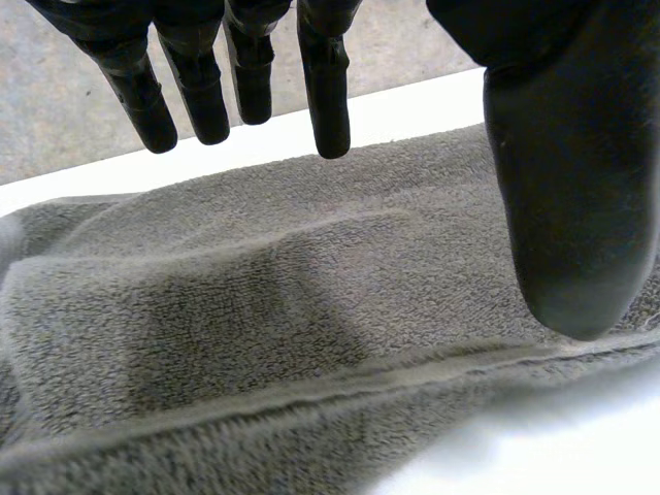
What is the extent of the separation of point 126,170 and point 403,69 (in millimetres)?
557

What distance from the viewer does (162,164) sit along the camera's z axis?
56.2cm

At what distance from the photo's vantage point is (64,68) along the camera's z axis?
1.923 feet

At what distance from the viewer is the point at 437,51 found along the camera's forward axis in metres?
0.824

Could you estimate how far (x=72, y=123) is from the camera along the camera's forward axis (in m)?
0.616

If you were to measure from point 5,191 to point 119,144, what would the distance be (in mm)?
169

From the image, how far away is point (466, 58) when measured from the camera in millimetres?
857

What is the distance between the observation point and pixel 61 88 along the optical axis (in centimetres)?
59.3

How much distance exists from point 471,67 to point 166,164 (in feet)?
2.221

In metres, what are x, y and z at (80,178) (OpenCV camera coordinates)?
(-0.356, -0.103, 0.572)

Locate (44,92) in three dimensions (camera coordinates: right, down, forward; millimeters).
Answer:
(-419, -233, 587)

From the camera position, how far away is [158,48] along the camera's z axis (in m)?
0.625

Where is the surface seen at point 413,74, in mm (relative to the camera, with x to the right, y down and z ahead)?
(168, -360, 823)

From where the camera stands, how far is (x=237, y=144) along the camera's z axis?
59.7 cm

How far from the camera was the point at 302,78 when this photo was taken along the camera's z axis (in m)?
0.733
